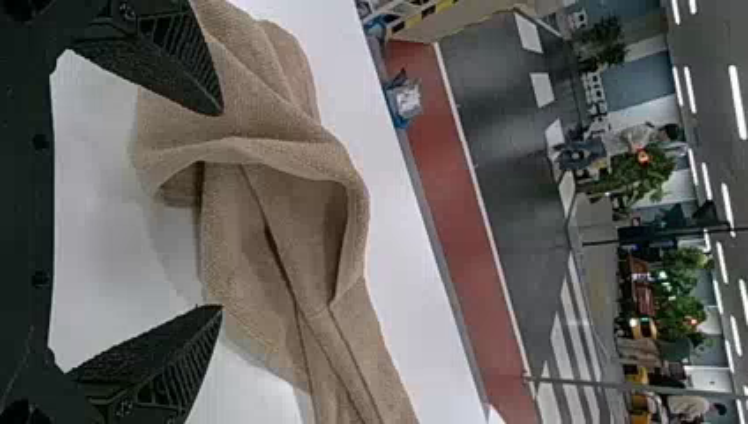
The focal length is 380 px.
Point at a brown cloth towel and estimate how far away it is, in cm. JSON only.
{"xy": [265, 189], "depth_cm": 26.0}
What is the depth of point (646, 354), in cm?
688.7
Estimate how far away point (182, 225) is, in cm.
24.7
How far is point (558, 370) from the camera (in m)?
4.074
